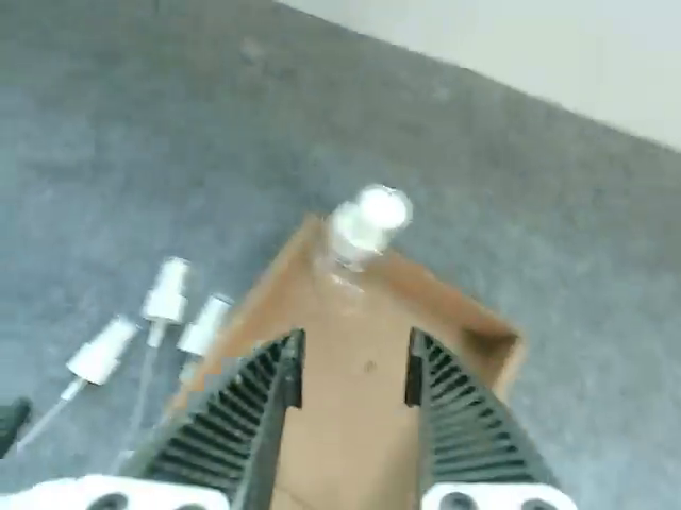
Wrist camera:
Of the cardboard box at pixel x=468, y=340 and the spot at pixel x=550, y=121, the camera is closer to the cardboard box at pixel x=468, y=340.
